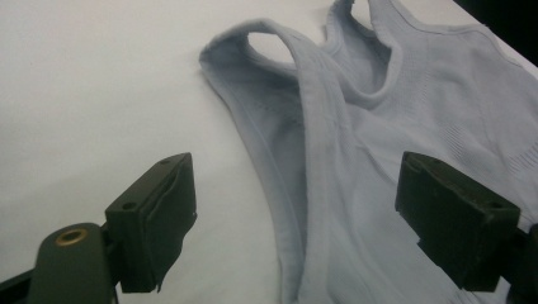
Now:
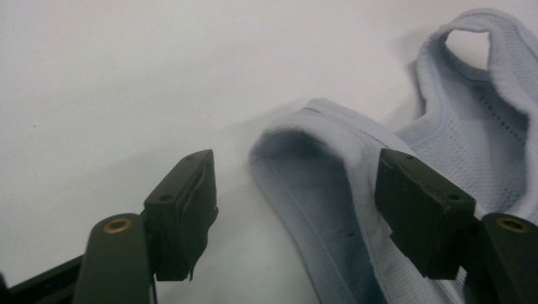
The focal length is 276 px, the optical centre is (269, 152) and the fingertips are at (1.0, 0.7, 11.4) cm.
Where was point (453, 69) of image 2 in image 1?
[356, 30]
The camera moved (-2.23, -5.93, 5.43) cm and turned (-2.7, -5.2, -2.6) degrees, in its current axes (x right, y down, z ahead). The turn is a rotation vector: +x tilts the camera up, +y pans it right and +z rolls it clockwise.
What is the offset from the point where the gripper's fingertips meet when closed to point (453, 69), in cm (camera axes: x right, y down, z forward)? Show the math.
Same point in image 1: (356, 30)
Lens distortion: small
With the camera's turn undone = (356, 30) rotated by (2.7, 5.2, 2.6) degrees = (393, 14)
Parallax in x = 393 - 453 = -60 px
Pixels from centre = 393 - 269 = 124 px
Depth = (focal length * move right - pixels from centre * move ahead) / parallax = (276 * (-2.23) - 124 * 5.43) / (-60) = (-615.48 - 673.32) / (-60) = -1288.8 / (-60) = 21.5 cm
Right of the camera: about 14.5 cm
Down from the camera: about -6.6 cm
From the fingertips = (right, down, depth) - fingertips = (14.5, -6.6, 21.5) - (1.0, 0.7, 11.4) = (13.5, -7.3, 10.1) cm
Would closing now pinch that exact spot? no
